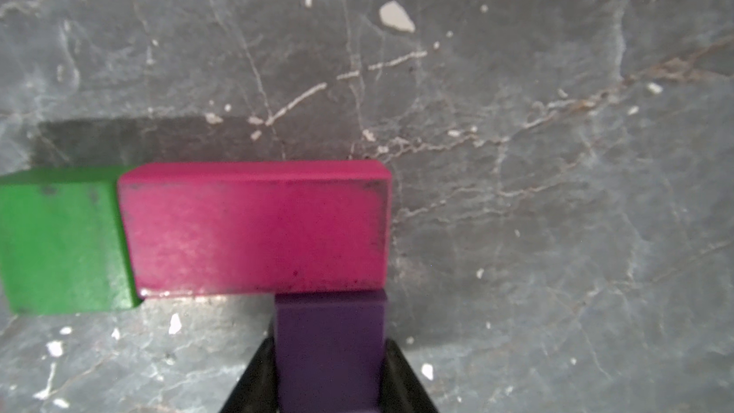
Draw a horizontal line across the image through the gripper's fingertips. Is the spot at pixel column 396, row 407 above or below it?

below

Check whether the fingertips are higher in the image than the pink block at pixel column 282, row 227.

no

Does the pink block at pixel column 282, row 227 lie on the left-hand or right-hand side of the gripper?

left

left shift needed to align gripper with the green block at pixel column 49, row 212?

yes

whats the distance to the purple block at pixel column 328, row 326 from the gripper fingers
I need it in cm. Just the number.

2.5

